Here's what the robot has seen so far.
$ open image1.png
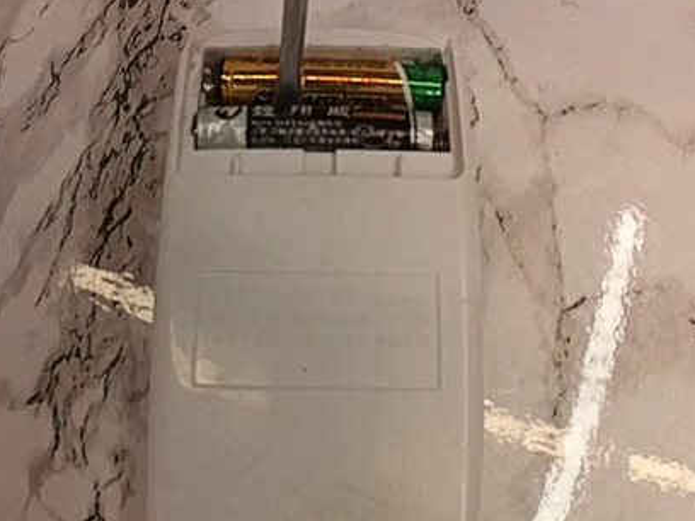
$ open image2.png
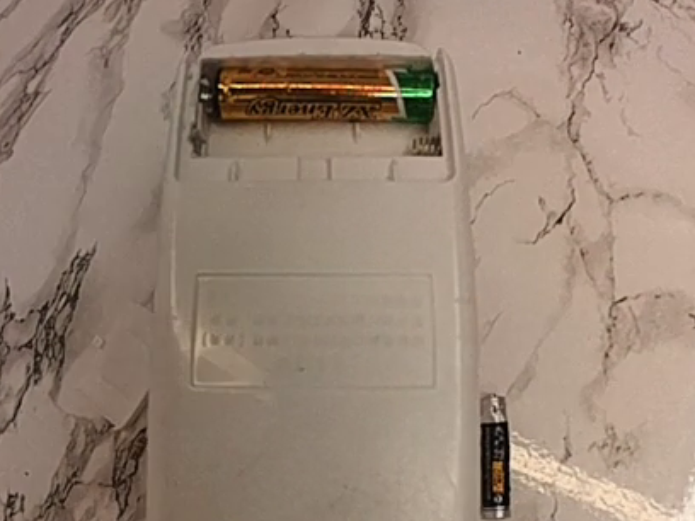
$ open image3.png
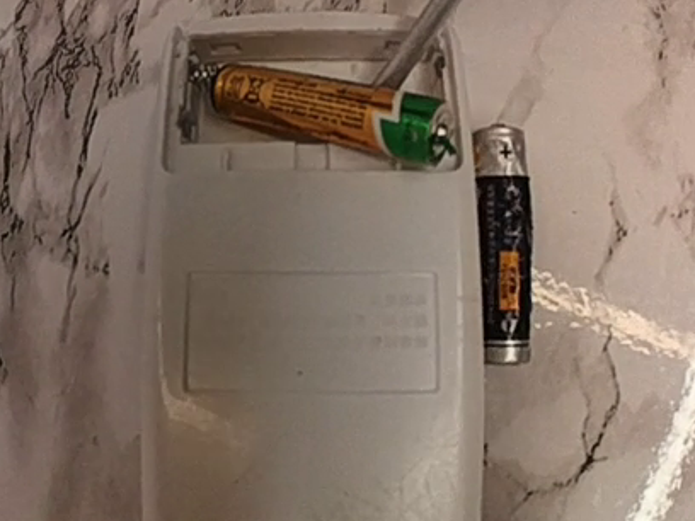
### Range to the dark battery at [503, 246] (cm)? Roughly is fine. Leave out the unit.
10

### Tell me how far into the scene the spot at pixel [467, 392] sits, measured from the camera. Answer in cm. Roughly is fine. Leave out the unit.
8

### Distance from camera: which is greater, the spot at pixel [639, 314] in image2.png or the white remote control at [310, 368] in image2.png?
spot at pixel [639, 314] in image2.png

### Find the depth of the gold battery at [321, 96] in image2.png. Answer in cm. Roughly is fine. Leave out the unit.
11

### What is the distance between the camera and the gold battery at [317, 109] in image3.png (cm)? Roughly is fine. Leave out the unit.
9

